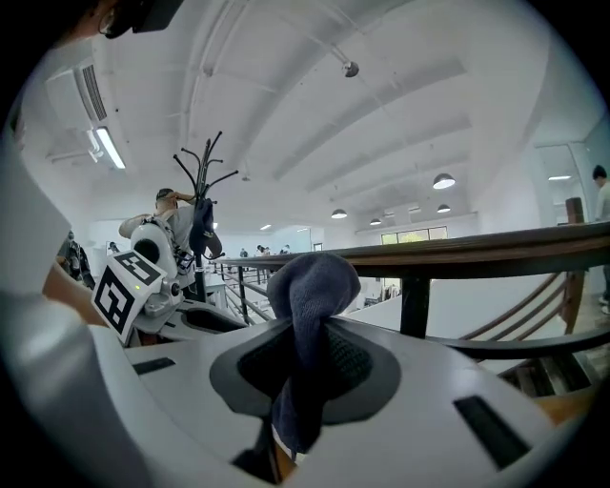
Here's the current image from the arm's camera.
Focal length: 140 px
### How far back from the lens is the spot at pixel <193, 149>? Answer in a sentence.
The spot at pixel <193, 149> sits 2.93 meters from the camera.

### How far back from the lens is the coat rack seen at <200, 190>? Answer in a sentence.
The coat rack seen at <200, 190> sits 0.65 meters from the camera.

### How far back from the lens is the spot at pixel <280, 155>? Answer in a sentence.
The spot at pixel <280, 155> sits 4.27 meters from the camera.

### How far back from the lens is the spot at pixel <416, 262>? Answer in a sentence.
The spot at pixel <416, 262> sits 0.22 meters from the camera.

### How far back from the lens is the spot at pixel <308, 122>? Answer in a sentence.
The spot at pixel <308, 122> sits 3.04 meters from the camera.

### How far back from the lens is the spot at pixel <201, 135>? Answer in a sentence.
The spot at pixel <201, 135> sits 2.64 meters from the camera.

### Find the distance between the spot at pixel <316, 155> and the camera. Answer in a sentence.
The distance from the camera to the spot at pixel <316, 155> is 4.38 meters.

